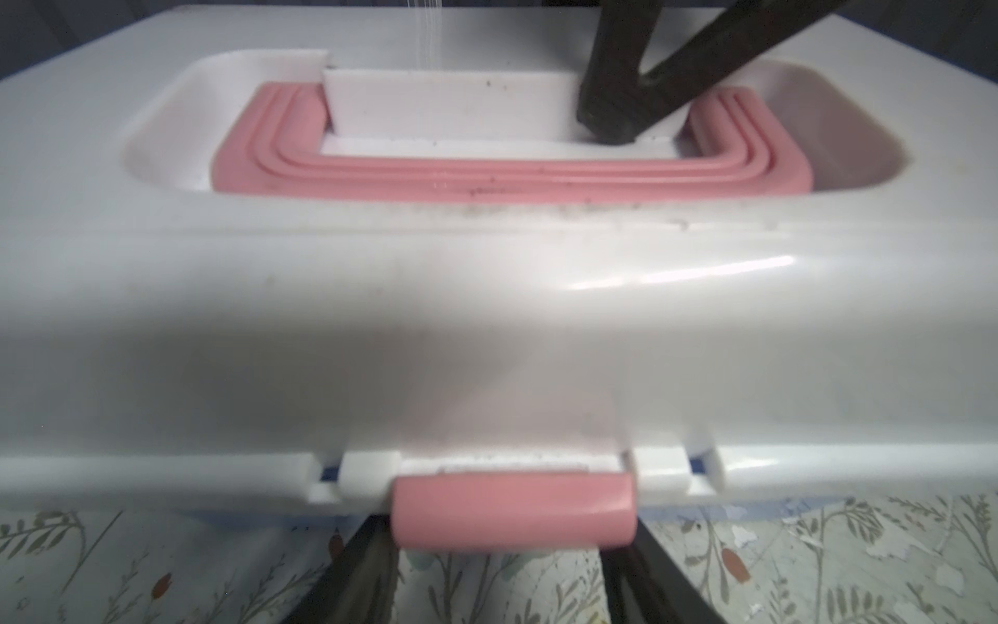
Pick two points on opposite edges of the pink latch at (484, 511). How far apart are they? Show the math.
Actual size ~ 4.4 cm
Edge pixels: (391, 513), (635, 510)
Size in pixels = sqrt((635 - 391)**2 + (513 - 510)**2) = 244 px
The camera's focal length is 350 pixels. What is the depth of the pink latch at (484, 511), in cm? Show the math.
Depth = focal length * actual size / size in pixels = 350 * 4.4 / 244 = 6.3 cm
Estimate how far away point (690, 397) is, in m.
0.061
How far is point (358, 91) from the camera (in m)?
0.085
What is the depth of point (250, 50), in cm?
9.2
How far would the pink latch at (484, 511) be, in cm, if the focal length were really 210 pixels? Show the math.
Depth = focal length * actual size / size in pixels = 210 * 4.4 / 244 = 3.8 cm
